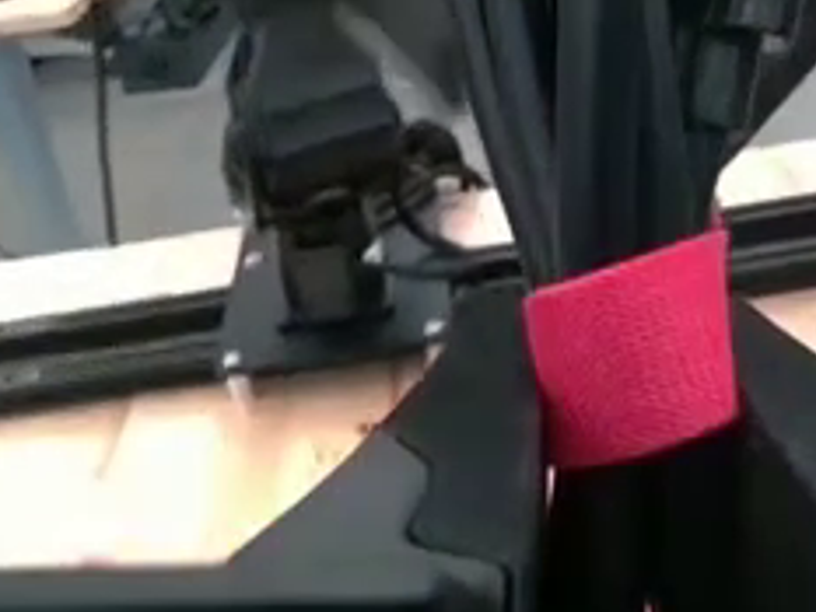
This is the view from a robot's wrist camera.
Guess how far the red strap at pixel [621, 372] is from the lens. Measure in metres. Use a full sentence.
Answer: From where the picture was taken, the red strap at pixel [621, 372] is about 0.084 metres away.
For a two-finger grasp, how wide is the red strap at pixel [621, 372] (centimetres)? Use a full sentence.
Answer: Width-wise, the red strap at pixel [621, 372] comes in at 1.5 centimetres.
